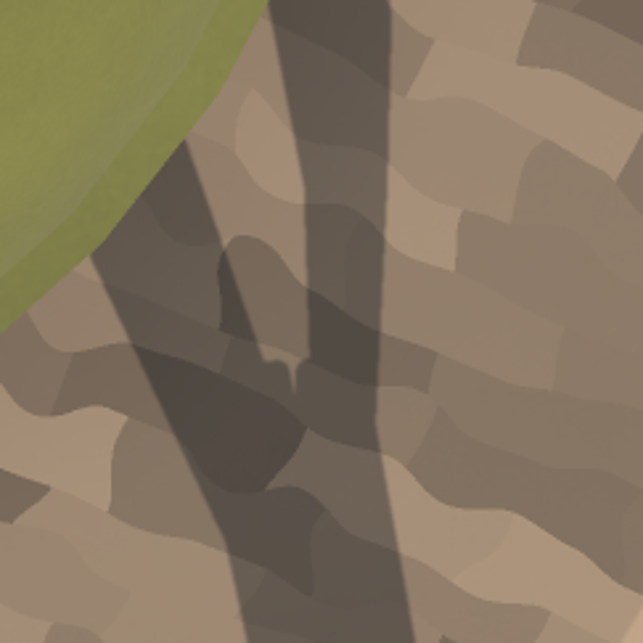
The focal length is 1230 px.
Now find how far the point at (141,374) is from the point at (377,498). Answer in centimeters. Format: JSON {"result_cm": 3.1}
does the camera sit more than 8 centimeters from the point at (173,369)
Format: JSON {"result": true}
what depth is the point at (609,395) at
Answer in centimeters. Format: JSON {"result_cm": 14.6}
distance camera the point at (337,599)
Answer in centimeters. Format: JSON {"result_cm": 14.5}
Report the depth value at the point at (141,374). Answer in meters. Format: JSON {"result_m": 0.143}
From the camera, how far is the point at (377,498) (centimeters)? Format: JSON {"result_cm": 14.5}
